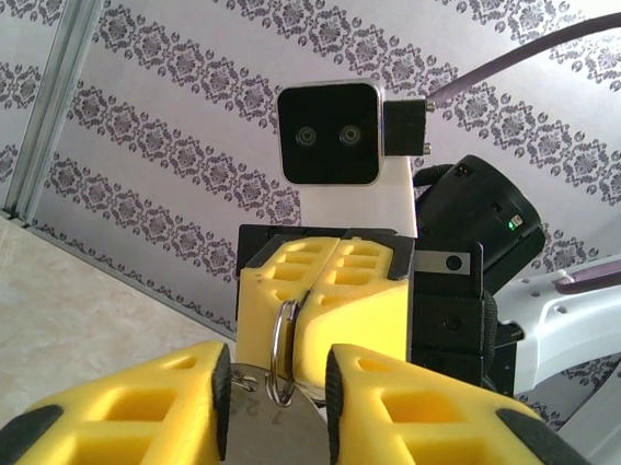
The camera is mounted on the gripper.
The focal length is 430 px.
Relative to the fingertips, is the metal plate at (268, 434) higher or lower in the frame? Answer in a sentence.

In the frame, the metal plate at (268, 434) appears lower than the fingertips.

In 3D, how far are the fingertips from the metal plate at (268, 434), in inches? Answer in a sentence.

Measured from the fingertips, the metal plate at (268, 434) is 0.7 inches away.

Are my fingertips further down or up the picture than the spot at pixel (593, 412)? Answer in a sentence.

The fingertips are further up in the picture.

